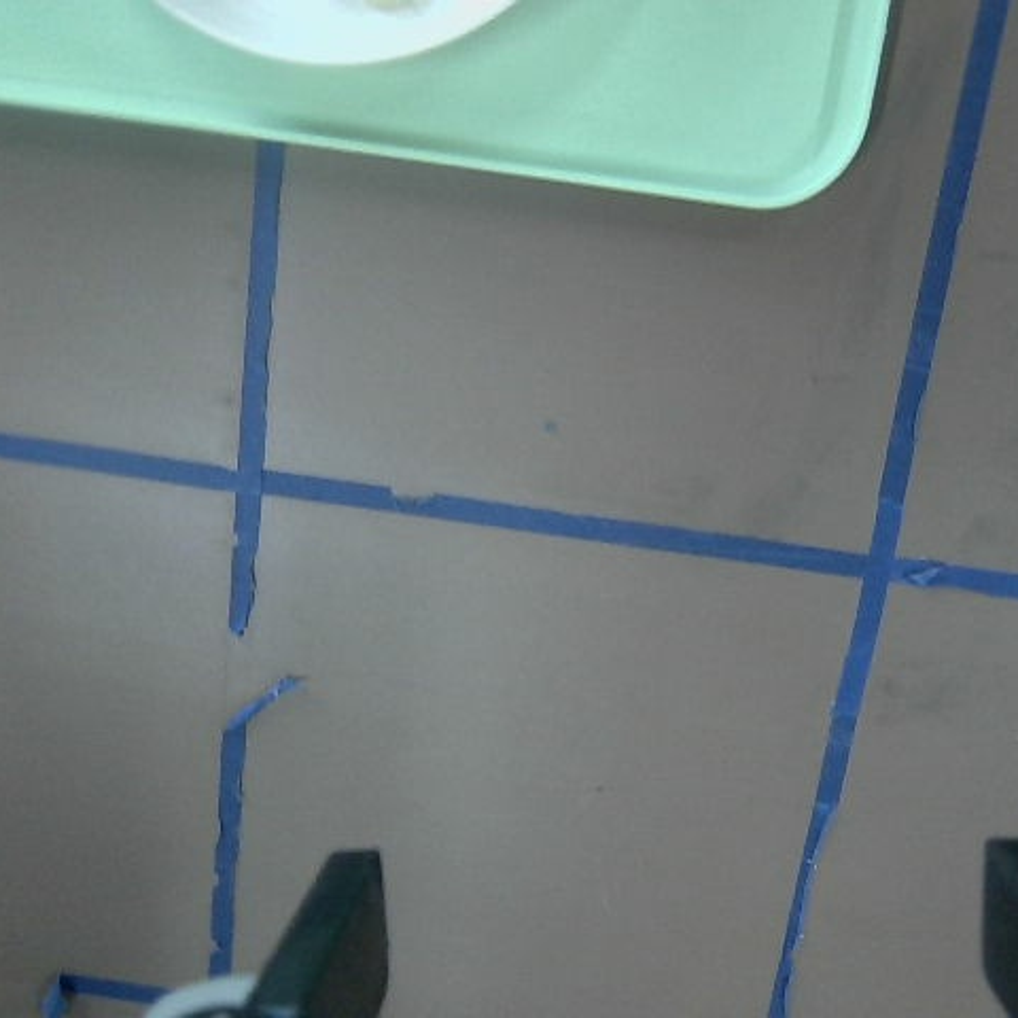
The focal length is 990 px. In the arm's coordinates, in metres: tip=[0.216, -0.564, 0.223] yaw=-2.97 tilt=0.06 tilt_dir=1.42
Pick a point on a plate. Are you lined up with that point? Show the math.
Plate: at (334, 32)
Going straight down, the gripper lands at: (651, 566)
Offset right in the picture ≈ -0.102 m
Offset up in the picture ≈ 0.189 m
Picture right, in the arm's axes = (cos(yaw), sin(yaw)) = (cos(-2.97), sin(-2.97)) = (-0.985, -0.171)
Picture up, in the arm's axes = (-sin(yaw), cos(yaw)) = (0.171, -0.985)
Move = offset right × picture right + offset up × picture up = -0.102 × (-0.985, -0.171) + 0.189 × (0.171, -0.985) = (0.133, -0.169) m
Target = tip + move = (0.216, -0.564) + (0.133, -0.169) = (0.349, -0.733) m
Distance to move = √(0.133² + (-0.169)²) = 0.215 m
Lined up (within 0.02 m)? 0.215 ≥ 0.02, so no
